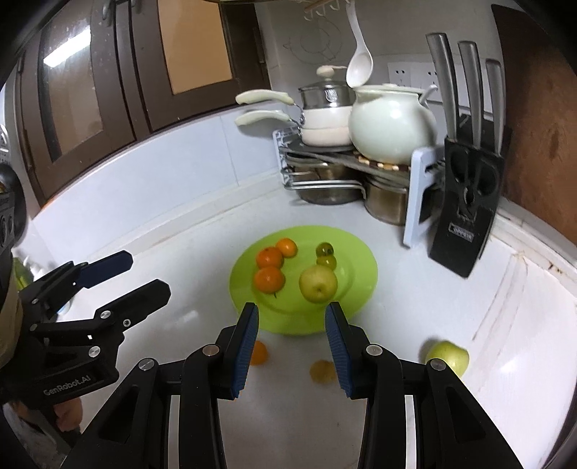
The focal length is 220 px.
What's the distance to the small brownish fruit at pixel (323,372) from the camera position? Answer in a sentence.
The scene depth at the small brownish fruit at pixel (323,372) is 19.9 centimeters.

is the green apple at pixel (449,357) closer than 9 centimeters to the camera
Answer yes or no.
No.

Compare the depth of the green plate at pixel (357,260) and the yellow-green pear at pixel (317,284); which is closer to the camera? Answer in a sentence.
Between the green plate at pixel (357,260) and the yellow-green pear at pixel (317,284), the lens is nearest to the yellow-green pear.

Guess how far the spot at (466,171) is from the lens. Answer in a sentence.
From the look of it, the spot at (466,171) is 19.6 centimeters from the camera.

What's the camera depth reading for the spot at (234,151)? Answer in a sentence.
The photo places the spot at (234,151) at a depth of 52.1 centimeters.

